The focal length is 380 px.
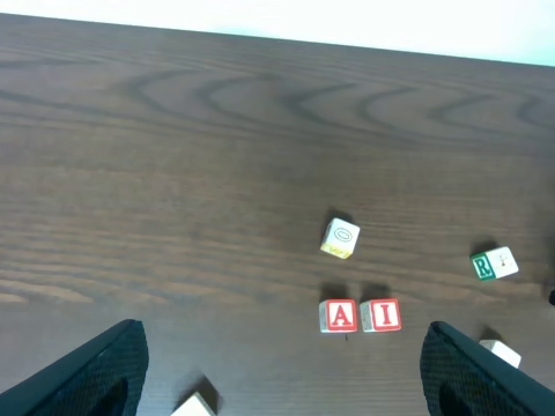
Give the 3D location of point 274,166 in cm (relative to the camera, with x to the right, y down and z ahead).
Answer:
(-0.3, -4.8, 44.4)

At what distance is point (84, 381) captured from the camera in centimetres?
6.9

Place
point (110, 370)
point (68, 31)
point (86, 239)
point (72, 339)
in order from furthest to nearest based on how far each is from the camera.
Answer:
point (68, 31), point (86, 239), point (72, 339), point (110, 370)

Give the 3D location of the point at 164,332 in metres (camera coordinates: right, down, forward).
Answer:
(-0.110, 0.121, 0.367)

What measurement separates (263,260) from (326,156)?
15.1cm

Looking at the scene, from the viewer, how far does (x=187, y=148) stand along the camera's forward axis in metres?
0.438

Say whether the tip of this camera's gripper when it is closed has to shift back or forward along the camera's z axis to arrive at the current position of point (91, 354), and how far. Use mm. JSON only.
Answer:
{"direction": "back", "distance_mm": 21}

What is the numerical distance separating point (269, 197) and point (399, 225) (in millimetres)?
156

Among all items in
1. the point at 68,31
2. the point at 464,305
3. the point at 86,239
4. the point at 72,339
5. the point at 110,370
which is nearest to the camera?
the point at 110,370

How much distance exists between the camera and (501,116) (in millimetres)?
518

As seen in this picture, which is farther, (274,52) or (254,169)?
(274,52)

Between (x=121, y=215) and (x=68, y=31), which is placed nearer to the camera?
(x=121, y=215)

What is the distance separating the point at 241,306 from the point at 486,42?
0.495 metres

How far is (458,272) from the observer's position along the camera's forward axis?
16.90 inches

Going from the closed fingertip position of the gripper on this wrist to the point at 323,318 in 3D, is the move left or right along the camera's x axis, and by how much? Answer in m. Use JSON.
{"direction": "right", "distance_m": 0.046}

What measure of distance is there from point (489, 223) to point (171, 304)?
383mm

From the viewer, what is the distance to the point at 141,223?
40.1cm

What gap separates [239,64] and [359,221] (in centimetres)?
25.4

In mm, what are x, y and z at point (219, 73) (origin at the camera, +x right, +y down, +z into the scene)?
(-75, -172, 480)

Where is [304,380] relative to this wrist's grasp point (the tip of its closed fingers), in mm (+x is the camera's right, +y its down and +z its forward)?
(27, 137, 273)

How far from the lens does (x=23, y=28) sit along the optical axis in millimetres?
465

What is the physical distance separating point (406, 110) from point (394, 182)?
0.111 meters

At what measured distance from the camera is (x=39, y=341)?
1.149 feet

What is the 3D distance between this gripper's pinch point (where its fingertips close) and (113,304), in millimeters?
324

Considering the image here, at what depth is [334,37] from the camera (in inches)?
20.37

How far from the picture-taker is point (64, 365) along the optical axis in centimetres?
6.9

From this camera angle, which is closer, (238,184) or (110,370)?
(110,370)
